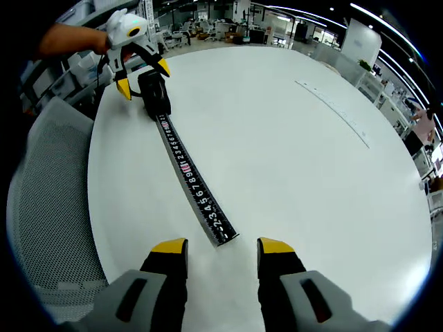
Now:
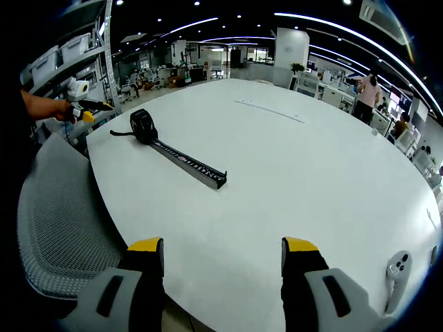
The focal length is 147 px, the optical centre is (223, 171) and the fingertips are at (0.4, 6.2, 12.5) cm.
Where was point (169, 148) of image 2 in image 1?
[173, 132]
